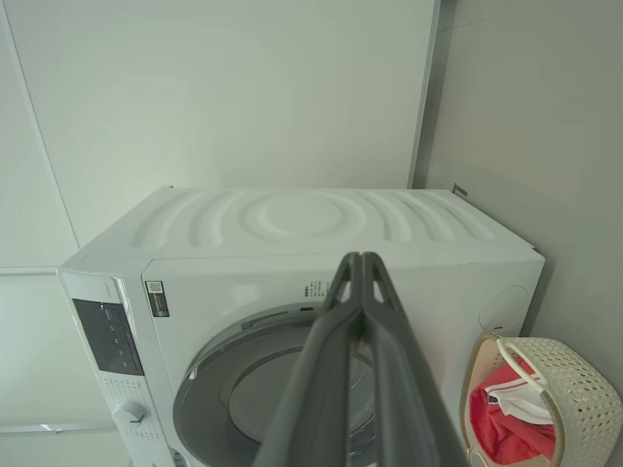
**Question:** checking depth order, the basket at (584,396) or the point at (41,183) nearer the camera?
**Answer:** The basket at (584,396)

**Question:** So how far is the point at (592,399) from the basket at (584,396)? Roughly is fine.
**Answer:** 14 millimeters

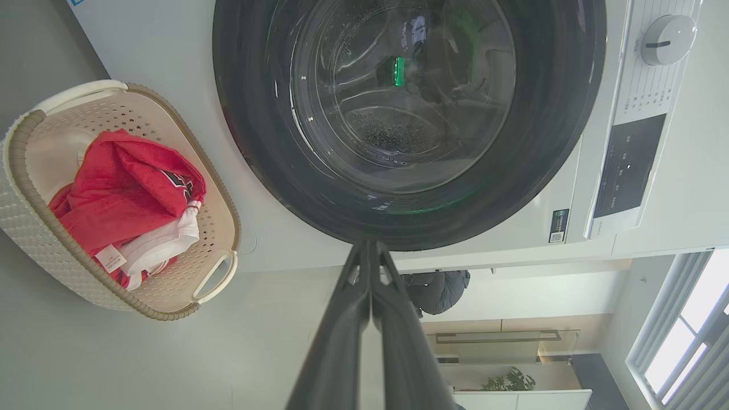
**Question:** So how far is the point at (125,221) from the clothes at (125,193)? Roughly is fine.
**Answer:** 37 millimeters

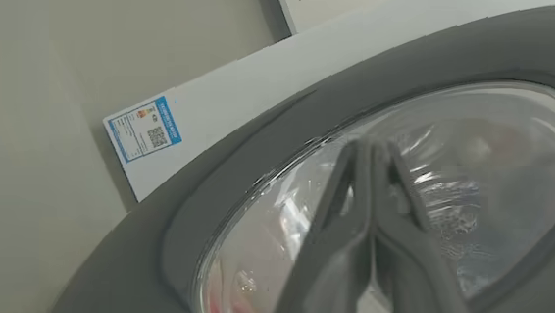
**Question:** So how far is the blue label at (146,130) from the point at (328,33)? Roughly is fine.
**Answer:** 296 millimeters

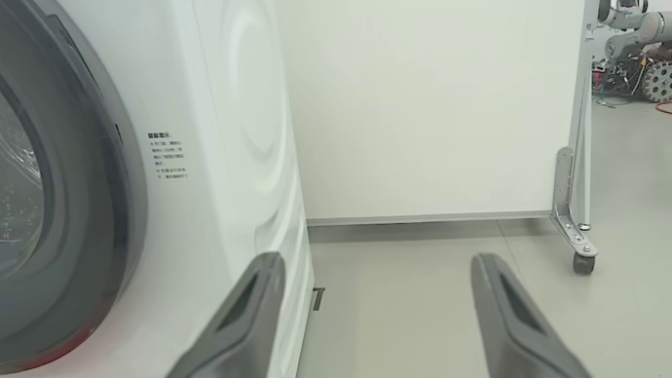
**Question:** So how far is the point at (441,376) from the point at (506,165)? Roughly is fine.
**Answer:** 537 millimeters

